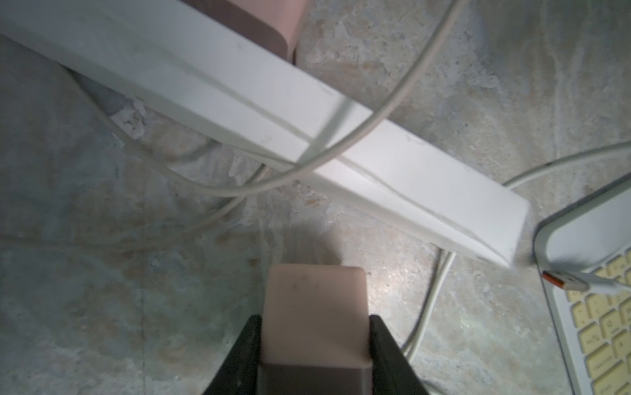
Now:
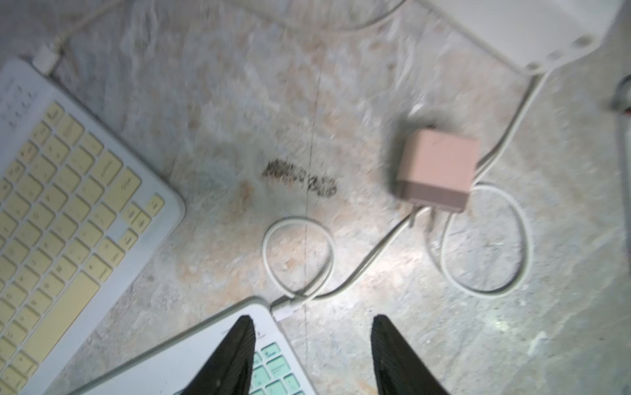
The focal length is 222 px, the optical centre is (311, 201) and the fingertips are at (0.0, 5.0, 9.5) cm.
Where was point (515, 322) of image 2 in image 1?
out of view
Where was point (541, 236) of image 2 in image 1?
out of view
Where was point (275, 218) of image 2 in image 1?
out of view
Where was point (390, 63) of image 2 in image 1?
[251, 256]
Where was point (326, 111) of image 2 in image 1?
[161, 342]
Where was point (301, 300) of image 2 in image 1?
out of view
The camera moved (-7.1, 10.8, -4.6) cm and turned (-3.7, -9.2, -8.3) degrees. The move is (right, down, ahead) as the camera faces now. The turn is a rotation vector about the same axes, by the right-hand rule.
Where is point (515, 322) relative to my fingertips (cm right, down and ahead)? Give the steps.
Same point in image 1: out of view, so can't triangulate
Estimated depth ≈ 17.9 cm
Right of the camera ≈ 16.6 cm
Down from the camera ≈ 9.2 cm
Offset = (right, down, depth) - fingertips = (16.6, 9.2, 17.9) - (0.0, 5.0, 9.5) = (16.6, 4.2, 8.4) cm
Is that point where the fingertips would close? no
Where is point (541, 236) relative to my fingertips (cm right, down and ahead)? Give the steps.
Same point in image 1: out of view, so can't triangulate
Estimated depth ≈ 17.1 cm
Right of the camera ≈ 17.9 cm
Down from the camera ≈ 2.5 cm
Offset = (right, down, depth) - fingertips = (17.9, 2.5, 17.1) - (0.0, 5.0, 9.5) = (17.9, -2.5, 7.6) cm
Is that point where the fingertips would close? no
